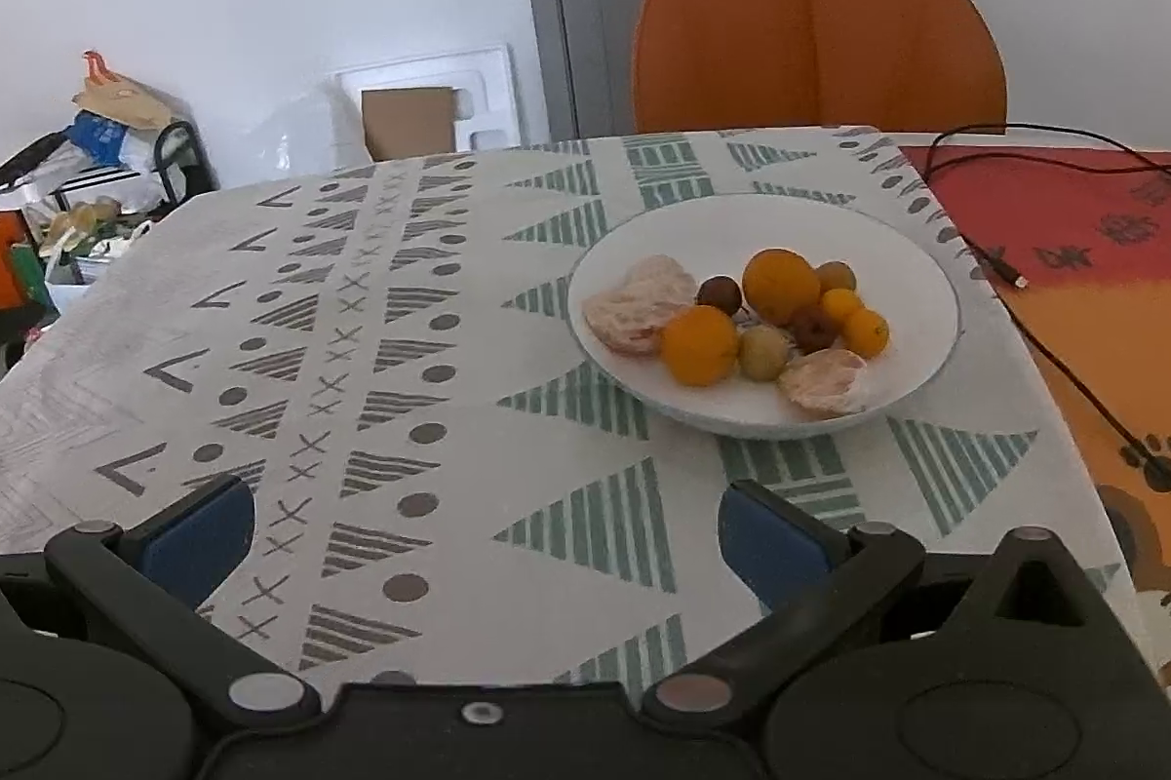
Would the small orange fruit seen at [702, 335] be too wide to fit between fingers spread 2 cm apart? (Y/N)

Y

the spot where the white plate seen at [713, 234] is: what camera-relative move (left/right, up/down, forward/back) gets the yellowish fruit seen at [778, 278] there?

1.5 cm left; 2.9 cm up; 6.7 cm forward

